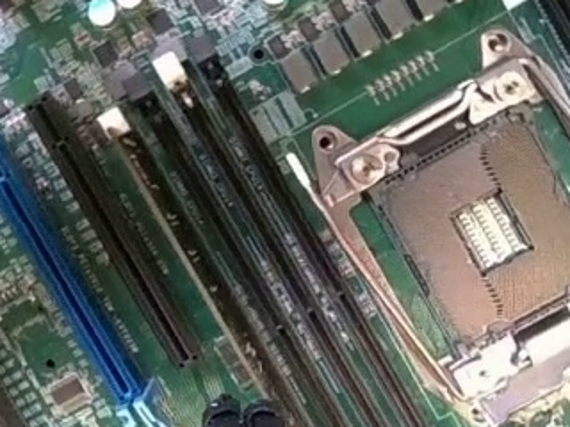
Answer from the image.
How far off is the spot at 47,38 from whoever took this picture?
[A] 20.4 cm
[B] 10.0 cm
[A]
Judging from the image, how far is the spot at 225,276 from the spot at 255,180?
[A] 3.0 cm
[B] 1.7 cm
[A]
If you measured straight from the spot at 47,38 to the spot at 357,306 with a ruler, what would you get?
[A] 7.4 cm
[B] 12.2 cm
[B]
